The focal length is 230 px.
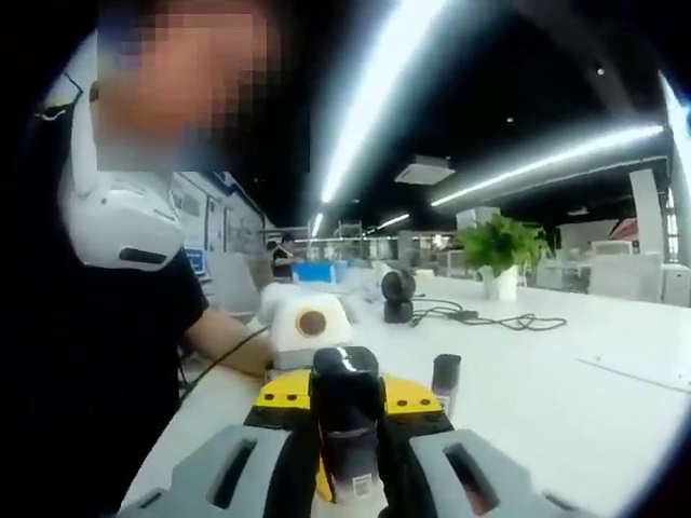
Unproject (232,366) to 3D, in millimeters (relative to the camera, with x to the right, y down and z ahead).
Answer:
(-203, 166, 312)

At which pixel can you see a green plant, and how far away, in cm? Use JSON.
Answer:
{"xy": [492, 243], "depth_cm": 67.3}

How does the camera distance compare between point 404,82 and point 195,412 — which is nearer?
point 195,412

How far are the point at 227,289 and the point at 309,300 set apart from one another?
1309mm

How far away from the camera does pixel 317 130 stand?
2692 mm

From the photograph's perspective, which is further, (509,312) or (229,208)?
(229,208)

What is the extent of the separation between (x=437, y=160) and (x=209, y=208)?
364.4 centimetres

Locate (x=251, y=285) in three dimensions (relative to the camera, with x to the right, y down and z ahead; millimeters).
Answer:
(-728, 138, 1470)

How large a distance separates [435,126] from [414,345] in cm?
313.0

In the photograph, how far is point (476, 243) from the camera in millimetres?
723

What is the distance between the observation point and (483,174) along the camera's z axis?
3.681 m

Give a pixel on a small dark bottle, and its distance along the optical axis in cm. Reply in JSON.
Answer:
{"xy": [445, 380], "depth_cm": 17.1}

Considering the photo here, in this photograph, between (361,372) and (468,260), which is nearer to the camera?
(361,372)

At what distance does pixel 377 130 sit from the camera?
2.818 meters

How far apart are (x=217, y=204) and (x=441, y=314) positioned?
3.382 metres

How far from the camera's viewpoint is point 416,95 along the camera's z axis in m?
2.008

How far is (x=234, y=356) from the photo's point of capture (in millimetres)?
311

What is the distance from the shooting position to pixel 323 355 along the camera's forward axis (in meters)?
0.103

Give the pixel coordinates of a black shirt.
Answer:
[96, 357]

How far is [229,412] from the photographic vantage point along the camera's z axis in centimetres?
19.9
